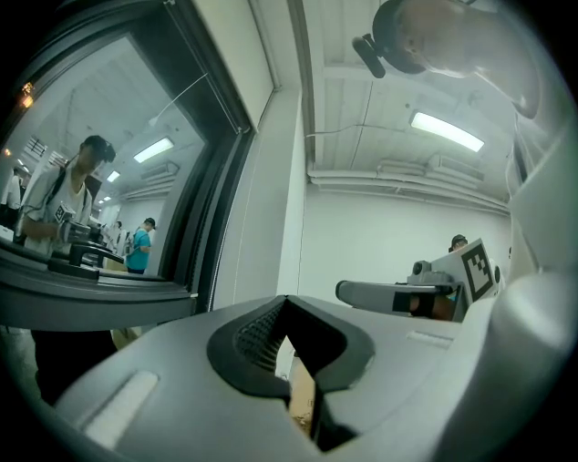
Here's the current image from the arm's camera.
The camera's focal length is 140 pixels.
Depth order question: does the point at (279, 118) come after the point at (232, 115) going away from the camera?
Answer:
Yes.
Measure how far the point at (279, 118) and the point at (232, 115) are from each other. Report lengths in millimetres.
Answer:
311
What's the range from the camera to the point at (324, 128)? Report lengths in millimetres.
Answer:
1306
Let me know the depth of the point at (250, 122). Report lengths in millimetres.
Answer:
572
